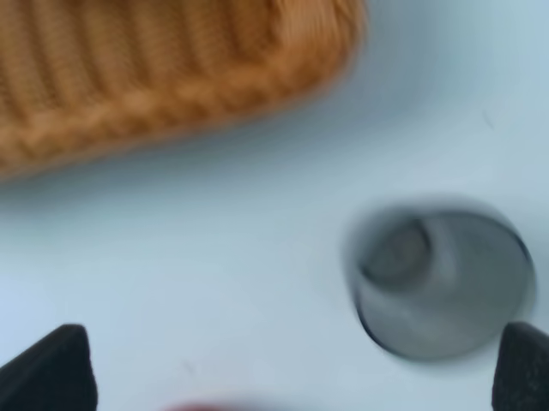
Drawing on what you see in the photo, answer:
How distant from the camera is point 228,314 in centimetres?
30.4

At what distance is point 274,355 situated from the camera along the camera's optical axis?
0.305 metres

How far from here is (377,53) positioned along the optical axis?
0.960ft

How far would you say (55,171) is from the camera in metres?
0.299

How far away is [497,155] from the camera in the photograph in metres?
0.297

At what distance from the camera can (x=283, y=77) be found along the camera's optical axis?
23.6 centimetres

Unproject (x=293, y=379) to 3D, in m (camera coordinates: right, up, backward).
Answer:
(0.013, -0.101, -0.306)

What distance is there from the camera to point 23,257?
302 mm

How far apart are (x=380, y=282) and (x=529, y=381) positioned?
197mm

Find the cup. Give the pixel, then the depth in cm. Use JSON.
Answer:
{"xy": [442, 283], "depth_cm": 30.2}

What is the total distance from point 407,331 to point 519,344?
20.3 cm

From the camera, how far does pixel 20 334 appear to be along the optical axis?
305 mm

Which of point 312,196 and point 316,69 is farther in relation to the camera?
point 312,196

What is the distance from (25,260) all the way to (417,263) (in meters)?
0.227

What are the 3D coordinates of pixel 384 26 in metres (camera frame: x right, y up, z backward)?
(0.063, 0.103, -0.292)

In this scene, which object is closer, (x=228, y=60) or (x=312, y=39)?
(x=312, y=39)

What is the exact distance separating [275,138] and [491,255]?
141 millimetres

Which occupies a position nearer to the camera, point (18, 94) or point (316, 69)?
point (316, 69)
